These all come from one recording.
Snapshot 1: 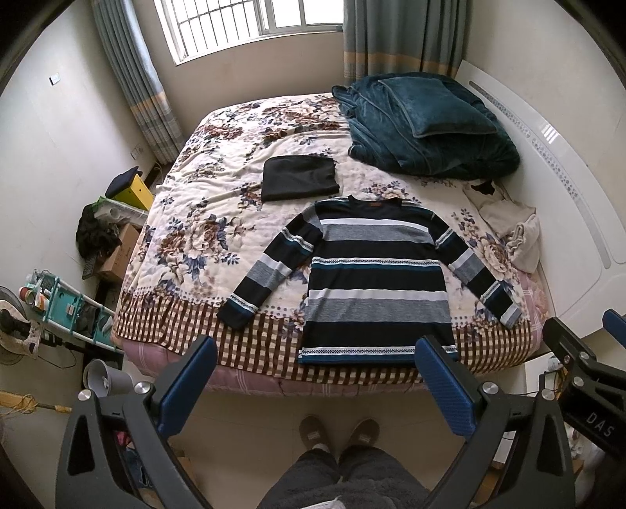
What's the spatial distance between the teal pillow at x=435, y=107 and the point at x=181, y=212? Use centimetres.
In the real scene, the teal pillow at x=435, y=107 and the point at x=181, y=212 are separated by 131.7 centimetres, point to point.
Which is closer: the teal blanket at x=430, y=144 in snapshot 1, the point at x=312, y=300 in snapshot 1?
Between the teal blanket at x=430, y=144 in snapshot 1 and the point at x=312, y=300 in snapshot 1, the lens is nearest to the point at x=312, y=300 in snapshot 1.
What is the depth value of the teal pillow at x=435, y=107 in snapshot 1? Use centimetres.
Looking through the camera, the teal pillow at x=435, y=107 in snapshot 1 is about 84.9 centimetres away.
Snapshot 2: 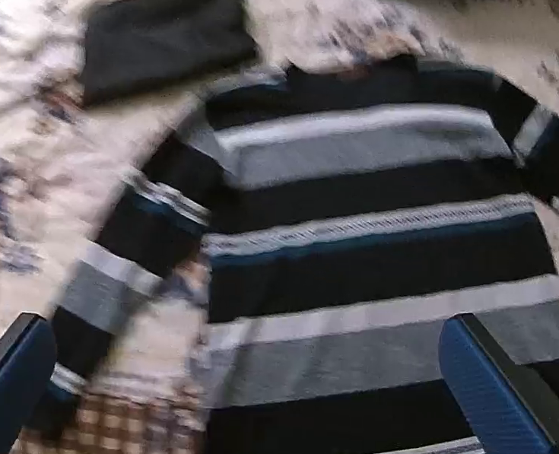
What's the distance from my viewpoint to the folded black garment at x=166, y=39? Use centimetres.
The range from the camera to the folded black garment at x=166, y=39 is 80.8 centimetres.
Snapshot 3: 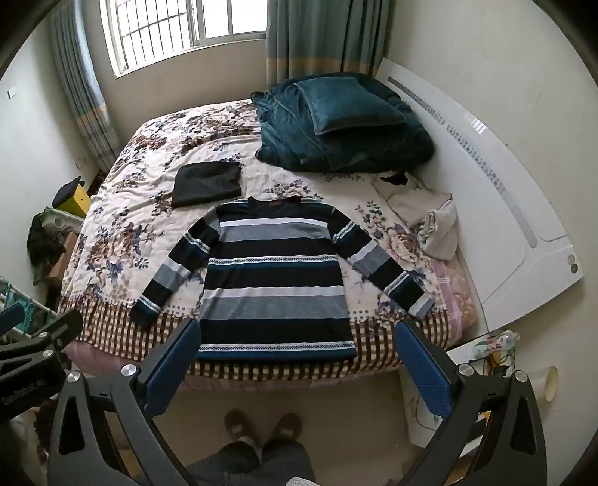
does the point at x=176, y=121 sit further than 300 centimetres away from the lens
No.
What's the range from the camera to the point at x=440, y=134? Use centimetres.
The point at x=440, y=134 is at a depth of 95.1 centimetres.
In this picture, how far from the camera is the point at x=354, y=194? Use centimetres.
The distance between the lens and the point at x=354, y=194 is 103.2 centimetres.
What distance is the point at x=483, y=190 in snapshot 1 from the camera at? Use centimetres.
The camera is separated from the point at x=483, y=190 in snapshot 1 by 98.8 centimetres.
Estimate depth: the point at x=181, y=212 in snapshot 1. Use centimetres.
The distance from the camera to the point at x=181, y=212 in snapshot 1 comes out to 102.7 centimetres.
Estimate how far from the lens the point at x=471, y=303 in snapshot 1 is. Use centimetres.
In camera coordinates, the point at x=471, y=303 in snapshot 1 has a depth of 72.1 centimetres.
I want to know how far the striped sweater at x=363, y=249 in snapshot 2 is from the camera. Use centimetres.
The striped sweater at x=363, y=249 in snapshot 2 is at a depth of 60.9 centimetres.
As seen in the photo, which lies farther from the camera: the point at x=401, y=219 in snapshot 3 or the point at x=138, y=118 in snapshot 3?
As for the point at x=401, y=219 in snapshot 3 and the point at x=138, y=118 in snapshot 3, the farther away is the point at x=138, y=118 in snapshot 3.
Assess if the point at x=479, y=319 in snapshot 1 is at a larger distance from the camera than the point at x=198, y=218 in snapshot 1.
No.
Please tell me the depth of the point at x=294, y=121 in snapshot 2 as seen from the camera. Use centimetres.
The picture puts the point at x=294, y=121 in snapshot 2 at a depth of 71.8 centimetres.
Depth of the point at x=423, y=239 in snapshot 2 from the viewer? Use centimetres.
Seen from the camera, the point at x=423, y=239 in snapshot 2 lies at a depth of 60.5 centimetres.
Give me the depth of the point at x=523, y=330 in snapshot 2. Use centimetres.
The camera sees the point at x=523, y=330 in snapshot 2 at a depth of 53.7 centimetres.
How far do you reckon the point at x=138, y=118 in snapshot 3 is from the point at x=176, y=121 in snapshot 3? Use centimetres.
The straight-line distance between the point at x=138, y=118 in snapshot 3 and the point at x=176, y=121 in snapshot 3 is 76.1 centimetres.
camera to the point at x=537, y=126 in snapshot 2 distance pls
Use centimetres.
The point at x=537, y=126 in snapshot 2 sits 65.8 centimetres from the camera.
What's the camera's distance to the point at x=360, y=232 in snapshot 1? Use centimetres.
Along the camera's viewing axis, the point at x=360, y=232 in snapshot 1 is 88.1 centimetres out.
